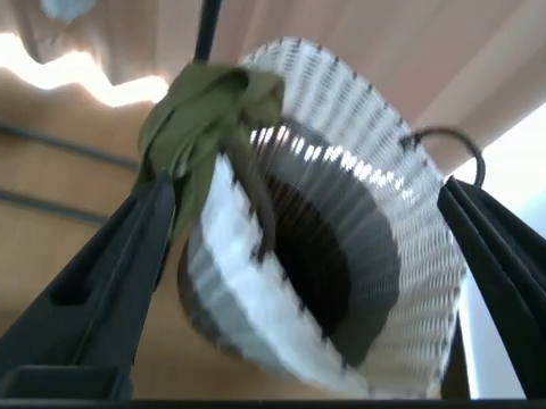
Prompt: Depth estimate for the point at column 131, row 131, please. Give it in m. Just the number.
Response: 0.868

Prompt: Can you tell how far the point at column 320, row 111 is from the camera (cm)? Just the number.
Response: 63.3

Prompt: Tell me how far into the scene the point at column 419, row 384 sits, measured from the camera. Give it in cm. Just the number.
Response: 39.9

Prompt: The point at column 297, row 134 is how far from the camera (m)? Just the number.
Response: 0.671

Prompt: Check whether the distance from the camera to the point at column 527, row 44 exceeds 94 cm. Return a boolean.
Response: false

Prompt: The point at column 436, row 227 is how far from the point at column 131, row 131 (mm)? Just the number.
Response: 695

